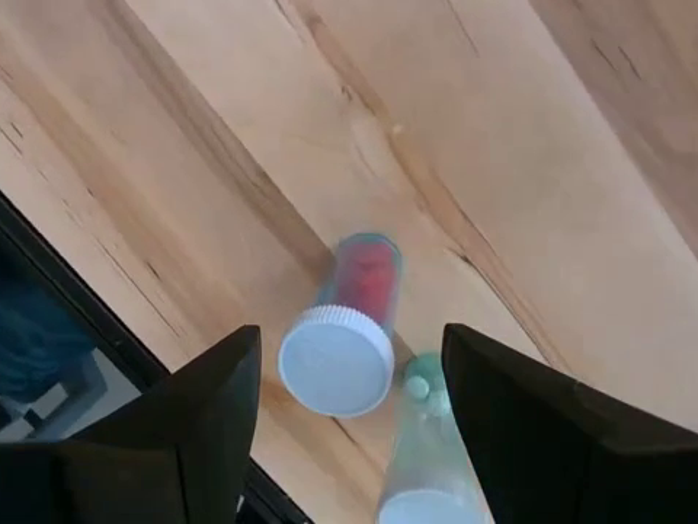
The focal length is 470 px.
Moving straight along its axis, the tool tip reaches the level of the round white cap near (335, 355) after 0.6 centimeters.
